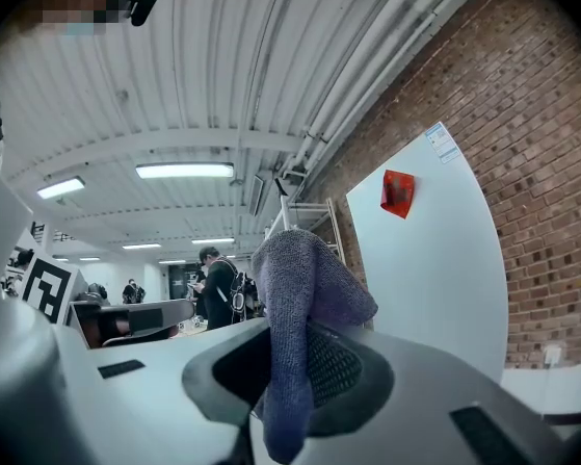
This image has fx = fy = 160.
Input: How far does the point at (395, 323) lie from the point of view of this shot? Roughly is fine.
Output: 0.5 metres.
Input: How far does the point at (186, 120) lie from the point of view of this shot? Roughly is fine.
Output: 1.4 metres.
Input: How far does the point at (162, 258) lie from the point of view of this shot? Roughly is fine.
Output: 3.9 metres.
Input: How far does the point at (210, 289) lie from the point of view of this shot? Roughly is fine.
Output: 1.3 metres.
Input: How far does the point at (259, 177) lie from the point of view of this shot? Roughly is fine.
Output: 2.2 metres.
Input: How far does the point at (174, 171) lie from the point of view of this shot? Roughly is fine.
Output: 1.5 metres.
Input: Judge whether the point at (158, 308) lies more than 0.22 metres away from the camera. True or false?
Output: False.
